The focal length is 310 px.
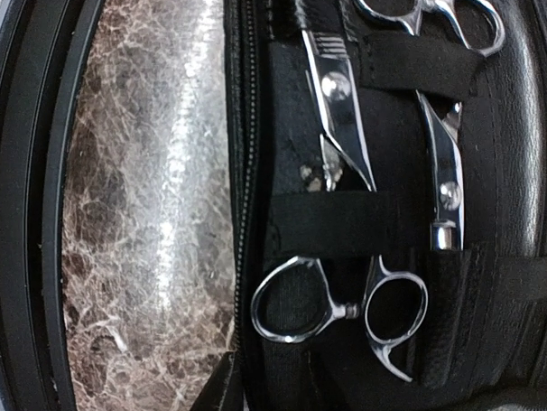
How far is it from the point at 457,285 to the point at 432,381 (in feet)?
0.13

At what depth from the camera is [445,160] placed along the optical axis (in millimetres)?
83

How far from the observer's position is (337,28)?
79mm

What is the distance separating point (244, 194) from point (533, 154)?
10.4cm

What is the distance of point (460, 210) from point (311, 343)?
62 millimetres

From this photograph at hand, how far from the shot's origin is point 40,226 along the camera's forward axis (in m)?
0.10

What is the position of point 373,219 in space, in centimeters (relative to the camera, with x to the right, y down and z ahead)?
(2.7, 0.4, 8.2)

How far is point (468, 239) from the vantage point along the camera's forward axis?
88 mm

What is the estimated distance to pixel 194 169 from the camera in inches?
3.70

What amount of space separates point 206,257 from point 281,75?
6.0 cm

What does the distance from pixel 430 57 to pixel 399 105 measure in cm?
1.8

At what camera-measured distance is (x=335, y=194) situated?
0.08 metres

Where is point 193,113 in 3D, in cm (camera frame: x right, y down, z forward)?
(-2.5, -2.9, 9.2)

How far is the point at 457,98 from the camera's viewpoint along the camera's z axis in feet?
0.26

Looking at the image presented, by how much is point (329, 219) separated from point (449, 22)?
3.03 inches

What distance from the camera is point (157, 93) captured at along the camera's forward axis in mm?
91

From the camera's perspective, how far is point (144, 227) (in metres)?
0.10

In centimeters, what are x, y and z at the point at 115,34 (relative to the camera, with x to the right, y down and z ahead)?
(-5.6, -6.1, 8.9)
